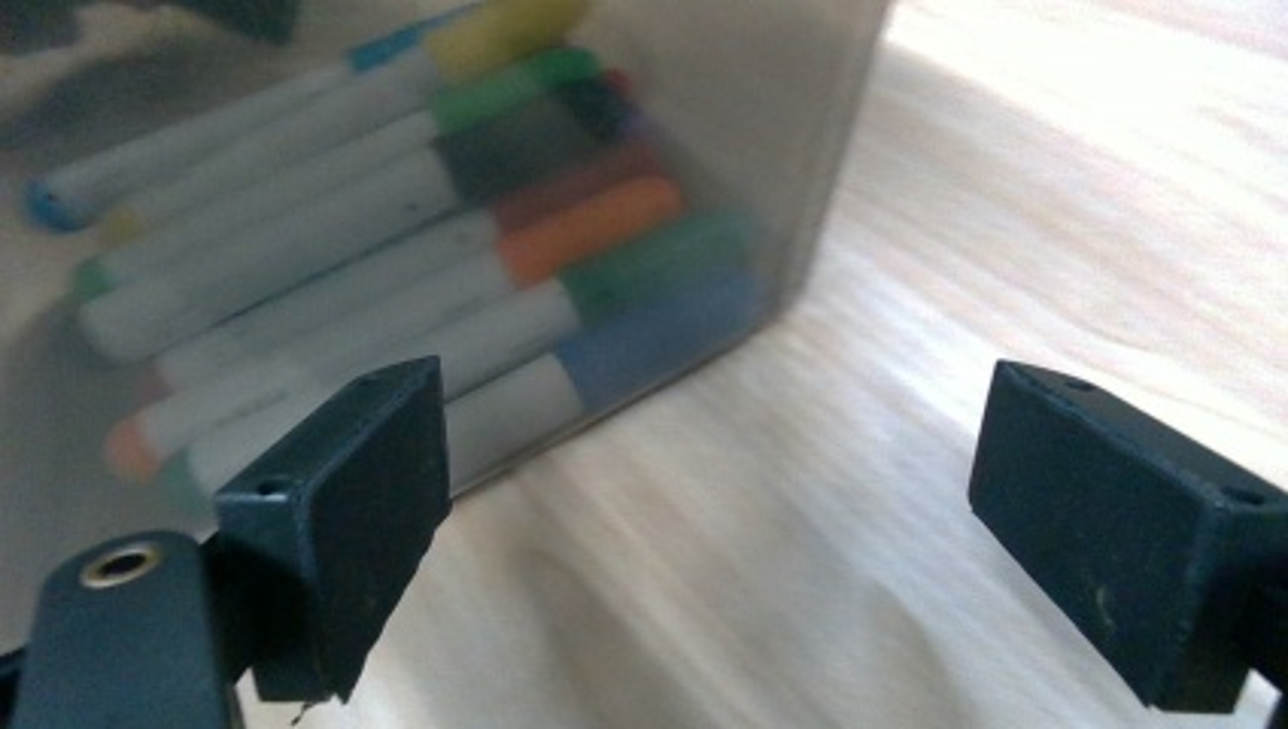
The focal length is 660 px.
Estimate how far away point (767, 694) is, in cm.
11.2
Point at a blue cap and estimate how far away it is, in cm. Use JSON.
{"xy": [636, 350], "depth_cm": 14.9}
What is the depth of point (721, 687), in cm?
11.4
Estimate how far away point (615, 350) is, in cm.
14.8
